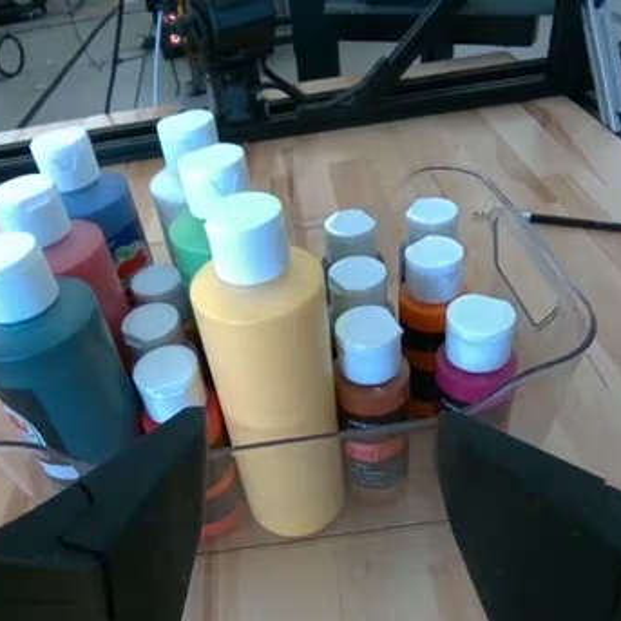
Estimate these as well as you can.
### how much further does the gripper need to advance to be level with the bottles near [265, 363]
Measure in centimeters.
9.5 cm

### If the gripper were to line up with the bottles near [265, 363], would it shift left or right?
left

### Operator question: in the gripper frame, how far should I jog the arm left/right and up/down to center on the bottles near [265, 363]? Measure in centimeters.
left: 1.2 cm; down: 2.6 cm

